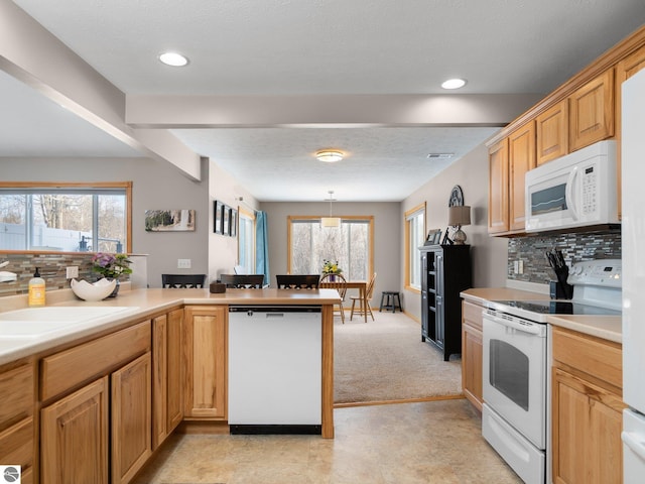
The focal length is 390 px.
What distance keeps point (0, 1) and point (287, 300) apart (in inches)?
82.1

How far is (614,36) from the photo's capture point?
2.18 m

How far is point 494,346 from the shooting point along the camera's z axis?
2.38 metres

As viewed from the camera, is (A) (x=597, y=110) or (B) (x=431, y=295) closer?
(A) (x=597, y=110)

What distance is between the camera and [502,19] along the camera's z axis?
6.60 ft

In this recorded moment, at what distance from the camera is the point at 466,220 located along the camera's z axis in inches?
174

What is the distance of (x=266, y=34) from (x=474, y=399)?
9.01ft

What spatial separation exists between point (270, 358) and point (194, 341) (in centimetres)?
51

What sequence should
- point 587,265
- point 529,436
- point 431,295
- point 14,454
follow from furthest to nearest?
point 431,295, point 587,265, point 529,436, point 14,454

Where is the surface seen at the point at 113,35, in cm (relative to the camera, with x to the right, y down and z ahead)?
(-116, -114, 218)

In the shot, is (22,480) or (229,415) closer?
(22,480)

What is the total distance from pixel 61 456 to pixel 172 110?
96.2 inches

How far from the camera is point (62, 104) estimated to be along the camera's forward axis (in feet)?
8.13

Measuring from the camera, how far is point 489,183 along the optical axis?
336cm

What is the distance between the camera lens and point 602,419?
1.51m

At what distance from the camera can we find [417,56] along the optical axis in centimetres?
240

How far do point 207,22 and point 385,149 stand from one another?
113 inches

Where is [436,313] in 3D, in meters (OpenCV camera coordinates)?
(1.40, 0.87, 4.82)

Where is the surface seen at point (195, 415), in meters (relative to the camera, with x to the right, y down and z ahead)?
(-0.82, 1.12, 2.54)

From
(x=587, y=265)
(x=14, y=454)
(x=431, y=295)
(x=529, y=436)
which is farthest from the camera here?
(x=431, y=295)

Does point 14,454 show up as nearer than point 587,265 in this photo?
Yes

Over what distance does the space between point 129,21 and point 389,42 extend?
1.40 m

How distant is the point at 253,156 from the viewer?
4832 millimetres
